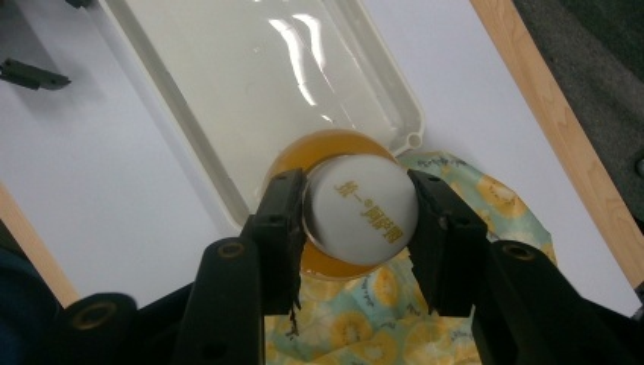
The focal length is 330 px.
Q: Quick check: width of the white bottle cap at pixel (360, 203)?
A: Just about 3.2 cm.
